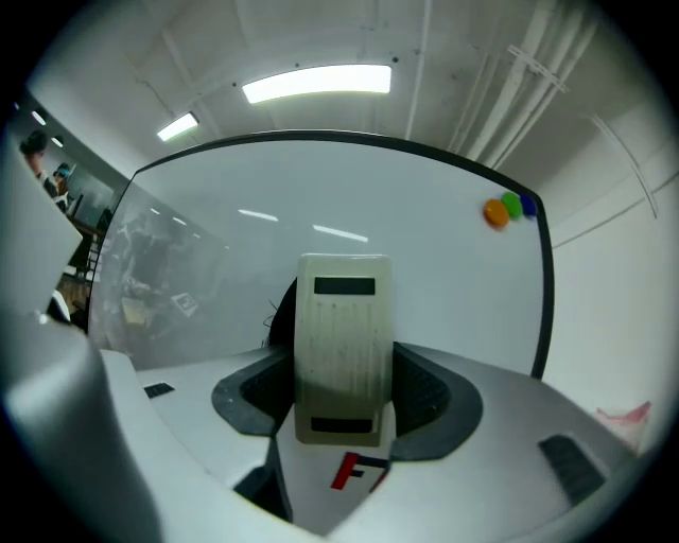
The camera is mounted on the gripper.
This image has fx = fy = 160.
If you measured straight from the spot at (229, 147) to the spot at (286, 243) with a ruler, what would you get, in cm? Number only.
22.2
How far from the camera would you say the spot at (450, 249) is, in cm? Number only.
11.4
The spot at (386, 152) is how far from the camera, in cm? Number only.
14.6
